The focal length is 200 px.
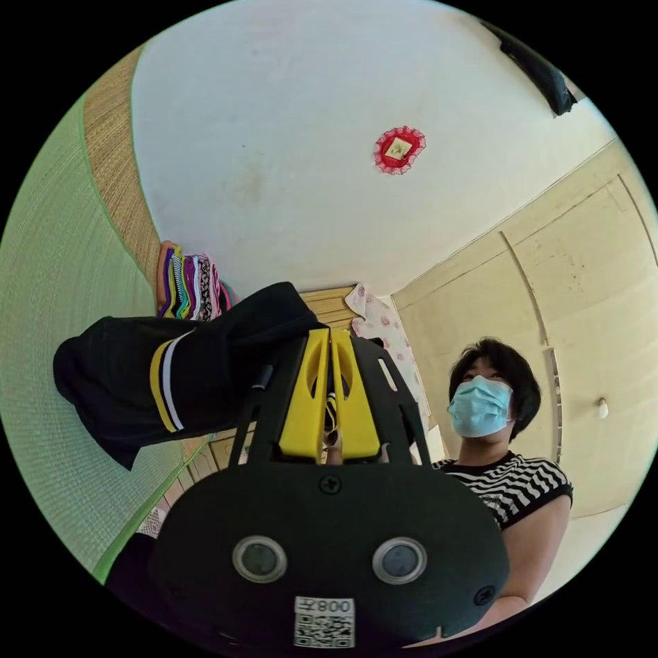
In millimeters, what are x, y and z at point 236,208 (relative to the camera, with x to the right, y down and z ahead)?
(-395, -522, 701)

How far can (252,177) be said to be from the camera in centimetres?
58.8

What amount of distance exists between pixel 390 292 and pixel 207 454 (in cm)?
284.3

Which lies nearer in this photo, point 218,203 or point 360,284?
point 218,203

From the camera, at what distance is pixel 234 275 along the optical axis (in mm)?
1197

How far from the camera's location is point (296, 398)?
0.08m

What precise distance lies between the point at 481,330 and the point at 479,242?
919mm

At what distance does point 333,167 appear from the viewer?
2.156 ft

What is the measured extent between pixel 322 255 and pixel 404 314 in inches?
74.34

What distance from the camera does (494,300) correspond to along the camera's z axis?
5.071 ft

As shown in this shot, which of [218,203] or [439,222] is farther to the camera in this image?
[439,222]

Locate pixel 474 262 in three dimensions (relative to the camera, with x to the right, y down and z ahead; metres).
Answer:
(1.516, -0.713, 1.662)

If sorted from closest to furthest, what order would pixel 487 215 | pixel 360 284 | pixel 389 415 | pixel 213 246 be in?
pixel 389 415, pixel 213 246, pixel 487 215, pixel 360 284

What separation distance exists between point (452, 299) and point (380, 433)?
8.064 ft

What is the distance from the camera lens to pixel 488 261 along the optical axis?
1505 millimetres

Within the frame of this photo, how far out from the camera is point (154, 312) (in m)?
0.57

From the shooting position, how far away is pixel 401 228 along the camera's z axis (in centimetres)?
124.0
